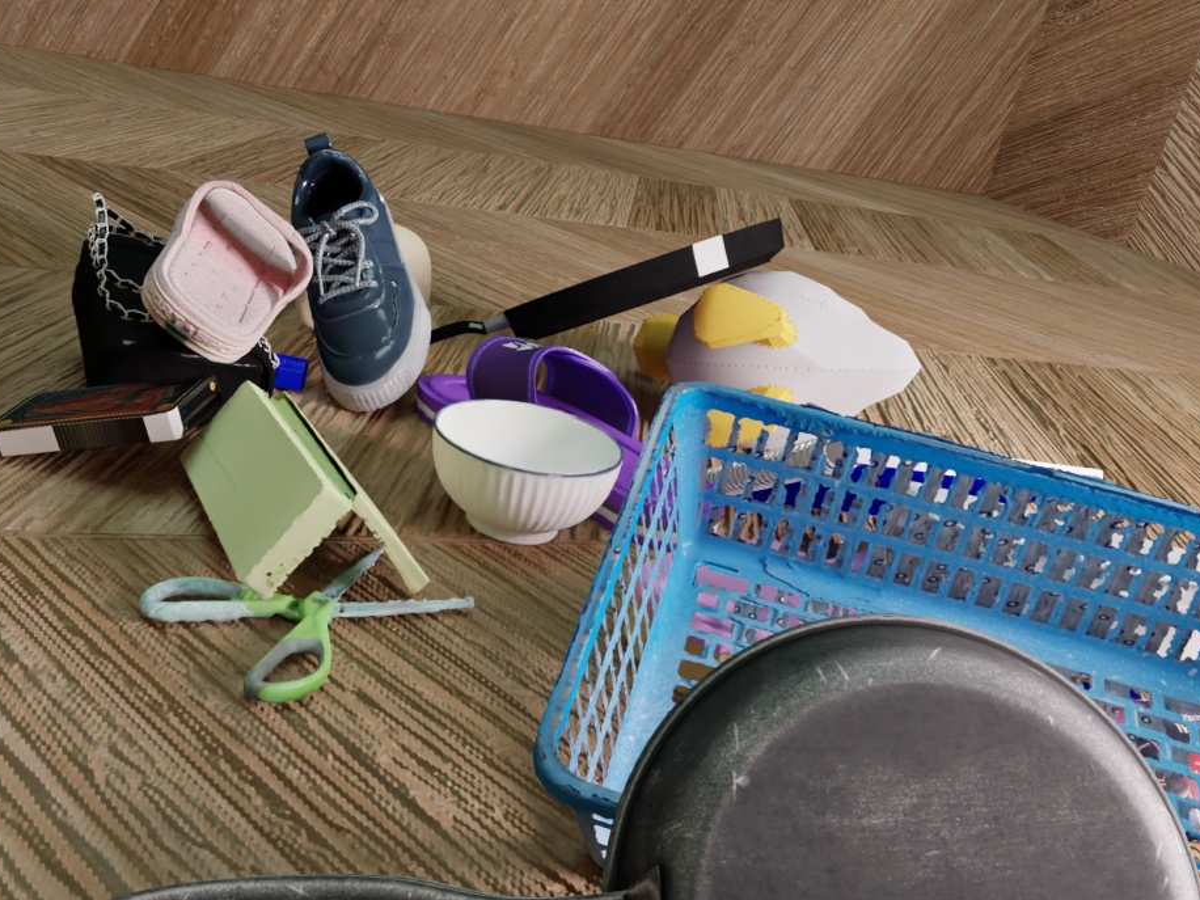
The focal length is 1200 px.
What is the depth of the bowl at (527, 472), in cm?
74.4
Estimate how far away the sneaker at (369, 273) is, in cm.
91.3
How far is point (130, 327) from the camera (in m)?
0.759
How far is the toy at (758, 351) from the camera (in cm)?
98.1
